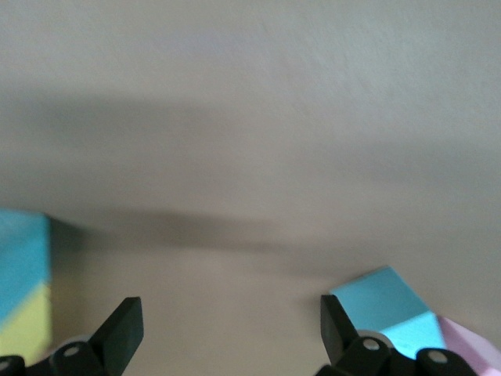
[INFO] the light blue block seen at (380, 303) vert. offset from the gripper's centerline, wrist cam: Down: 4.1 cm
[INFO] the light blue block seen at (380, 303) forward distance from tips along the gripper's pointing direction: 7.4 cm
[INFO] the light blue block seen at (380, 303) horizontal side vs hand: Right
